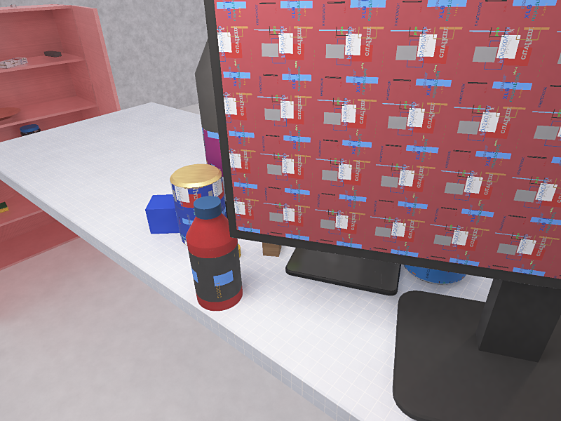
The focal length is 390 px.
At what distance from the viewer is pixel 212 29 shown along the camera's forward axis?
311mm

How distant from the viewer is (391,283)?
19.63 inches

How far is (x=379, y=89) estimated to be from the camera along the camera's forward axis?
0.30m

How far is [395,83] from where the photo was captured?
29.0cm

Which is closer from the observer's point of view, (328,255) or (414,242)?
(414,242)

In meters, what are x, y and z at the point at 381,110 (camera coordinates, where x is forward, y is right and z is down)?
(0.303, 0.079, -0.078)

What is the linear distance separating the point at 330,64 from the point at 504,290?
25.9 cm

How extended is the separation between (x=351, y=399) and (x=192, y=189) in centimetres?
32.3

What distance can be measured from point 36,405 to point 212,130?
3.926ft

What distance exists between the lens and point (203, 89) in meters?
0.55

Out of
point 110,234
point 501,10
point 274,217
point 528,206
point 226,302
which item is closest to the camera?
point 501,10

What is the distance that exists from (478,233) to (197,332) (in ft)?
4.33

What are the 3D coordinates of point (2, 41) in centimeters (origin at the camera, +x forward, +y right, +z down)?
(173.7, -123.8, -75.1)

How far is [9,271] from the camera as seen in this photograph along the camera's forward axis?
182.4 centimetres

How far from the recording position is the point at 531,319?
1.210ft

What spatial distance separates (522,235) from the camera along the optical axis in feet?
1.05

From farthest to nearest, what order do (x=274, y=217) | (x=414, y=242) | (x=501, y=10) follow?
(x=274, y=217)
(x=414, y=242)
(x=501, y=10)

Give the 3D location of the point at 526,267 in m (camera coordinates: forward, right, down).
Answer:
(0.333, 0.210, 0.049)

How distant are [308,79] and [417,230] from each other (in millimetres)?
161

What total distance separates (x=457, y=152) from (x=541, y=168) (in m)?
0.06

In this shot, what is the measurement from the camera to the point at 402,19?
0.882 ft

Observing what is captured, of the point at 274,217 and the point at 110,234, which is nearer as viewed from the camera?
the point at 274,217
